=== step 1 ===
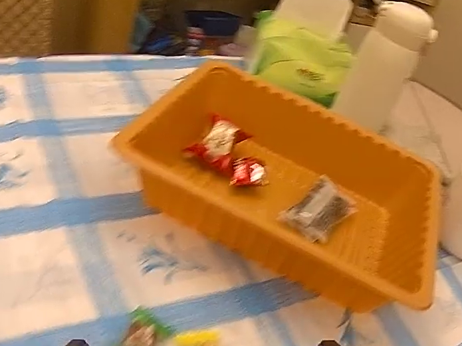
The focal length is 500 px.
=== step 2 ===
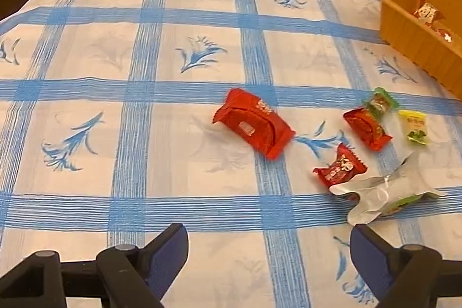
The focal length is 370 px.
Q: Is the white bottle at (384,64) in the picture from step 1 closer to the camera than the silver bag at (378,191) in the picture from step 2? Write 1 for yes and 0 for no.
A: 0
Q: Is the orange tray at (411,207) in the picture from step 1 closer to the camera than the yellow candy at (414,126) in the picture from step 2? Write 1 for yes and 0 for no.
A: 0
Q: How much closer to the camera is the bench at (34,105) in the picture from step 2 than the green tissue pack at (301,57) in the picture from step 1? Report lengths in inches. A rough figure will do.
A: 12 in
